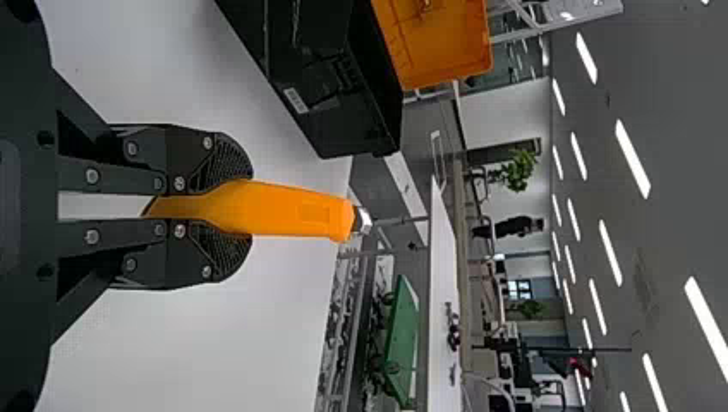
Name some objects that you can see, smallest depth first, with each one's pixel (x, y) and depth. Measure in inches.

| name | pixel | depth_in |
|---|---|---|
| white table | [253, 340] | 17.8 |
| orange plastic bin | [428, 42] | 27.6 |
| white table | [442, 395] | 53.0 |
| green potted plant | [533, 309] | 425.9 |

